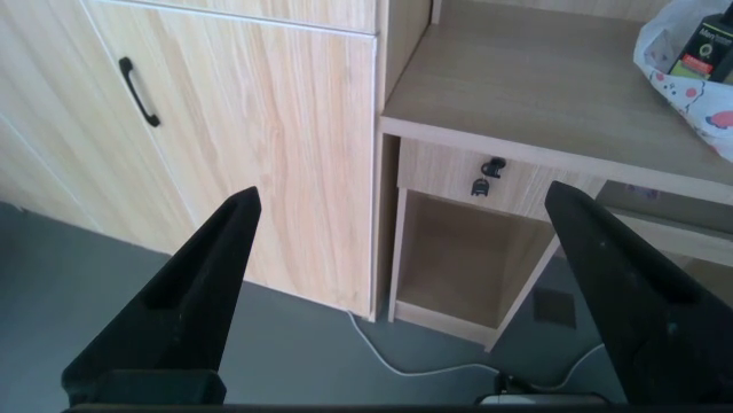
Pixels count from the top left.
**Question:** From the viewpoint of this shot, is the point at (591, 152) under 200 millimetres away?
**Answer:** no

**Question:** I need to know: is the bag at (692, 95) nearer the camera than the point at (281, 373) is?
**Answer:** yes

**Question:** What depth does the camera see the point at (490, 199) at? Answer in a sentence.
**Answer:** I'd say 598 millimetres.

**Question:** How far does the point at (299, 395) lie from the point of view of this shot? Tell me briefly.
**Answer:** Close to 963 millimetres.

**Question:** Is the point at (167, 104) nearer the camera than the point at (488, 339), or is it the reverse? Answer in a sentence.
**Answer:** The point at (167, 104) is closer.

